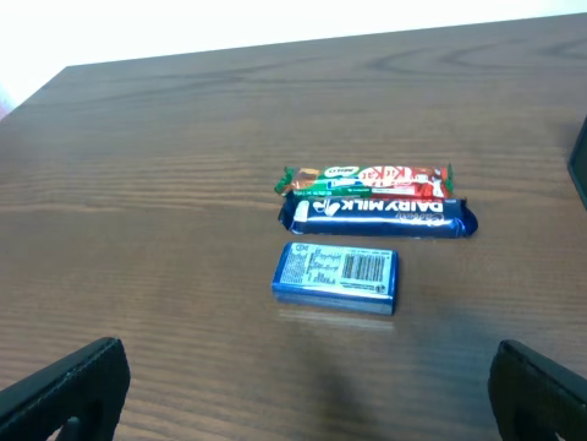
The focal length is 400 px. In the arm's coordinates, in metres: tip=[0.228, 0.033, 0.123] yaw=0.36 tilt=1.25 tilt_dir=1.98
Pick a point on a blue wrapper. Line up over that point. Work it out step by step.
Blue wrapper: at (330, 276)
Spot straight below the gripper: below the image
Gap right in the image ≈ 0.000 m
Gap up in the image ≈ 0.110 m
Image right, in the arm's axes = (cos(yaw), sin(yaw)) = (cos(0.36), sin(0.36)) = (0.936, 0.352)
Image up, in the arm's axes = (-sin(yaw), cos(yaw)) = (-0.352, 0.936)
Move = gap right × image right + gap up × image up = 0.000 × (0.936, 0.352) + 0.110 × (-0.352, 0.936) = (-0.039, 0.103) m
Target = tip + move = (0.228, 0.033) + (-0.039, 0.103) = (0.189, 0.136) m
Length of the move = √((-0.039)² + 0.103²) = 0.110 m
Lined up already (within 0.02 m)? 0.110 ≥ 0.02, so no
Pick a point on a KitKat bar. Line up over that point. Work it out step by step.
KitKat bar: at (384, 181)
Spot straight below the gripper: below the image
Gap right in the image ≈ 0.045 m
Gap up in the image ≈ 0.197 m
Image right, in the arm's axes = (cos(yaw), sin(yaw)) = (cos(0.36), sin(0.36)) = (0.936, 0.352)
Image up, in the arm's axes = (-sin(yaw), cos(yaw)) = (-0.352, 0.936)
Move = gap right × image right + gap up × image up = 0.045 × (0.936, 0.352) + 0.197 × (-0.352, 0.936) = (-0.027, 0.200) m
Target = tip + move = (0.228, 0.033) + (-0.027, 0.200) = (0.201, 0.233) m
Length of the move = √((-0.027)² + 0.200²) = 0.202 m
Lined up already (within 0.02 m)? 0.202 ≥ 0.02, so no
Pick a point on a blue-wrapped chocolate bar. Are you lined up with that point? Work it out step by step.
Blue-wrapped chocolate bar: at (346, 216)
Spot straight below the gripper: below the image
Gap right in the image ≈ 0.013 m
Gap up in the image ≈ 0.168 m
Image right, in the arm's axes = (cos(yaw), sin(yaw)) = (cos(0.36), sin(0.36)) = (0.936, 0.352)
Image up, in the arm's axes = (-sin(yaw), cos(yaw)) = (-0.352, 0.936)
Move = gap right × image right + gap up × image up = 0.013 × (0.936, 0.352) + 0.168 × (-0.352, 0.936) = (-0.047, 0.162) m
Target = tip + move = (0.228, 0.033) + (-0.047, 0.162) = (0.181, 0.195) m
Length of the move = √((-0.047)² + 0.162²) = 0.169 m
Lined up (within 0.02 m)? 0.169 ≥ 0.02, so no
